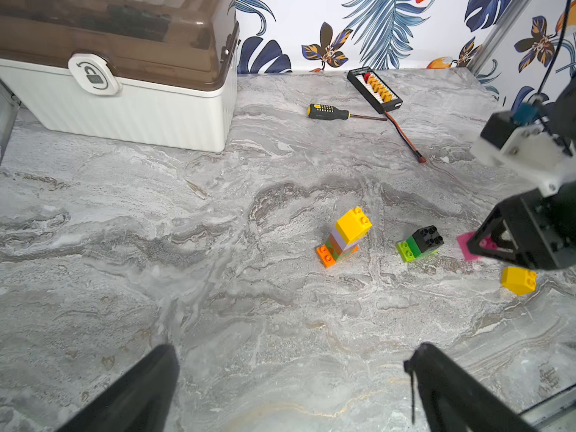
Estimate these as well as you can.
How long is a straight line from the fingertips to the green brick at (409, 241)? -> 37.1 cm
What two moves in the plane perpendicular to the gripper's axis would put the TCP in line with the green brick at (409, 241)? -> 18.6 cm right, then 13.5 cm down
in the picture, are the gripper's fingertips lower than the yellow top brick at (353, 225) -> yes
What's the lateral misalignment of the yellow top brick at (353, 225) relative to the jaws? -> 7.5 cm right
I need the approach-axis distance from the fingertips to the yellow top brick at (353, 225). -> 23.0 cm
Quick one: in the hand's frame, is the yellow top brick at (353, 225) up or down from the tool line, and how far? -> 7.3 cm down
